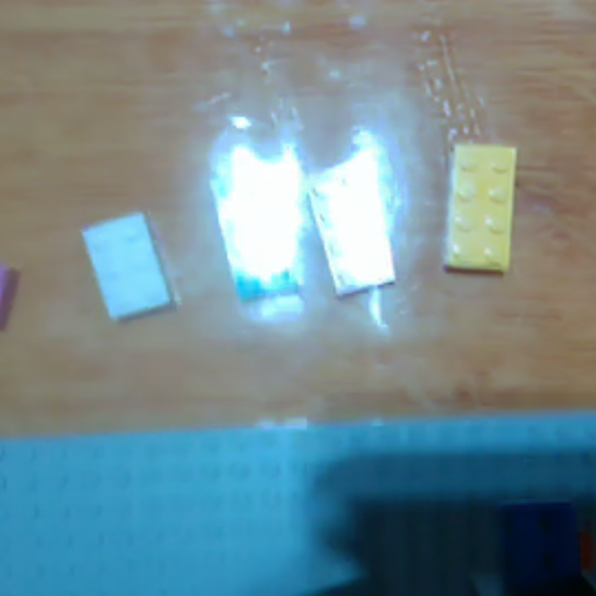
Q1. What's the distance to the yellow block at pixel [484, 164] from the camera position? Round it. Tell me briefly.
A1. 26 cm, roughly.

